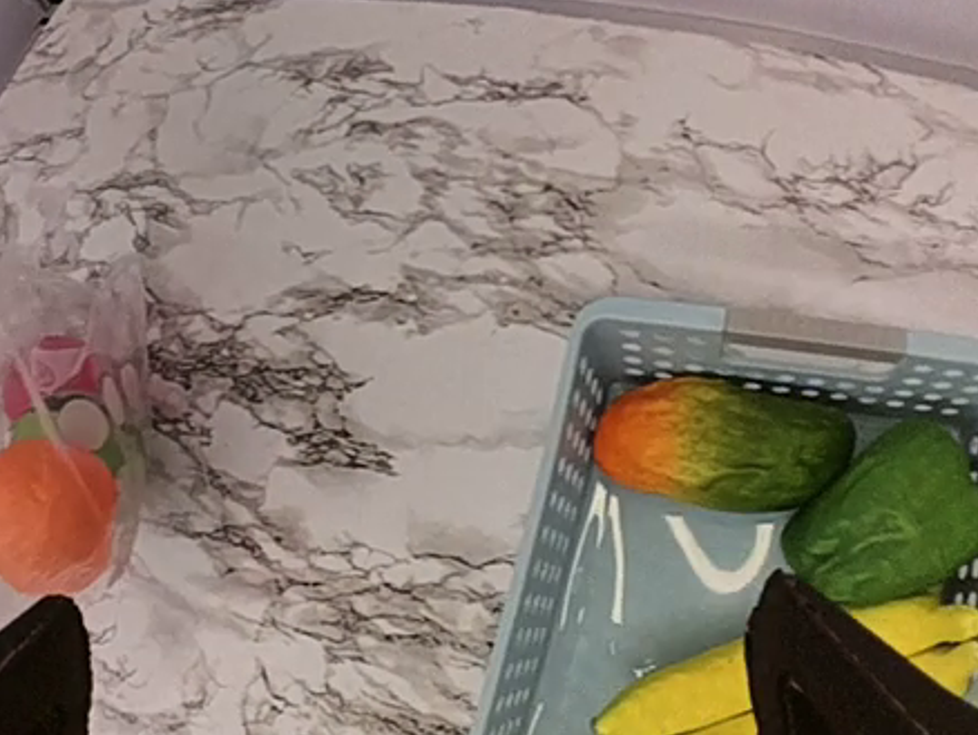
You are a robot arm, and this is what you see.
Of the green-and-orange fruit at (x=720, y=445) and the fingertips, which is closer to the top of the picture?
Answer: the green-and-orange fruit at (x=720, y=445)
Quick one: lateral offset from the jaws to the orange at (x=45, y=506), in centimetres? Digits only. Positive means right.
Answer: -15.8
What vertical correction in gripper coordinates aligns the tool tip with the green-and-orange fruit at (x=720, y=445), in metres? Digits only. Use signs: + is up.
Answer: -0.119
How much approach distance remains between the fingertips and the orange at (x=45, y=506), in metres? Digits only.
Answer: 0.162
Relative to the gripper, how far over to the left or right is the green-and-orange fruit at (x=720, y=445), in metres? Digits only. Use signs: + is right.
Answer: +0.135
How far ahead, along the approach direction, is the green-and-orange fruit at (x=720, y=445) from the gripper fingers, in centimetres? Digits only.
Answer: 17.7
